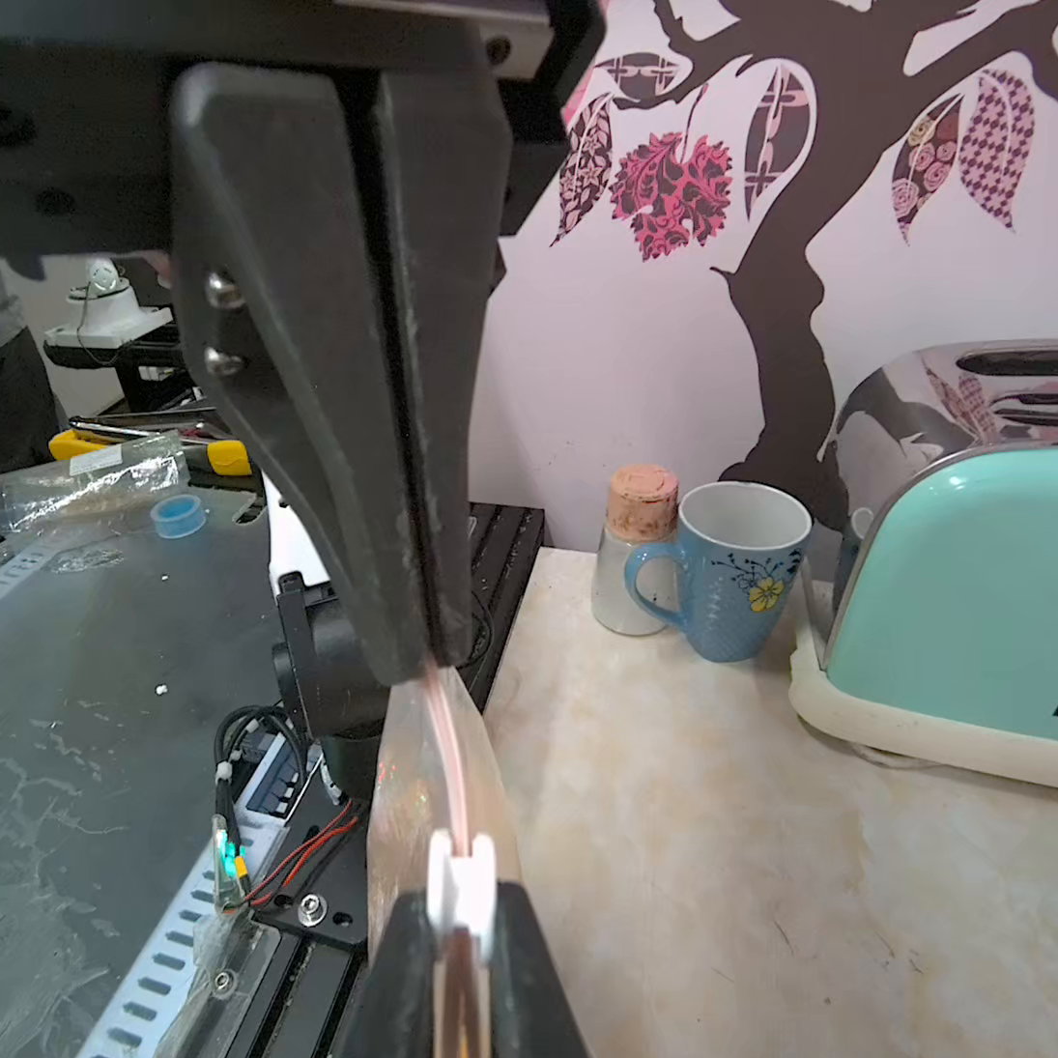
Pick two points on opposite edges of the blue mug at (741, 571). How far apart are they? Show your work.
Physical span ≈ 8.5 cm
Opposite edges: (679, 519), (782, 605)
Span in pixels = √((782 − 679)² + (605 − 519)²) = 134 px
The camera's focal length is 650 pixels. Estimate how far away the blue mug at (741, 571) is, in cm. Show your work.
Distance from the camera = focal length × physical span / span in pixels = 650 × 8.5 / 134 = 41.2 cm
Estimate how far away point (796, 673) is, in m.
0.42
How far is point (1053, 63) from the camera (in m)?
0.38
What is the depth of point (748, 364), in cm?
52.7
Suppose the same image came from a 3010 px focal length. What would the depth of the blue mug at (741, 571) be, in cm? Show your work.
Distance from the camera = focal length × physical span / span in pixels = 3010 × 8.5 / 134 = 190.9 cm
